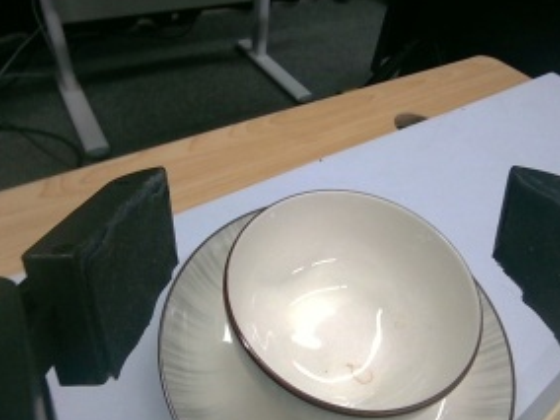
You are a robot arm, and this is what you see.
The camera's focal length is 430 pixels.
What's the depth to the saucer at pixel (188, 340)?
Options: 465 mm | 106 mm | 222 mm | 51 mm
222 mm
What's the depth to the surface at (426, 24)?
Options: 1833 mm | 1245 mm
1245 mm
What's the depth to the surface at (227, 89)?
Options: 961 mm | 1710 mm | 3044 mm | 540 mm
1710 mm
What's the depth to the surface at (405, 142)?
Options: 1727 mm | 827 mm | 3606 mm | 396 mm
396 mm
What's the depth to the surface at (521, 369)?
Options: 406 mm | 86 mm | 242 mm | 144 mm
242 mm
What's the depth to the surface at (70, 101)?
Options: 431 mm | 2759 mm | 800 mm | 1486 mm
1486 mm
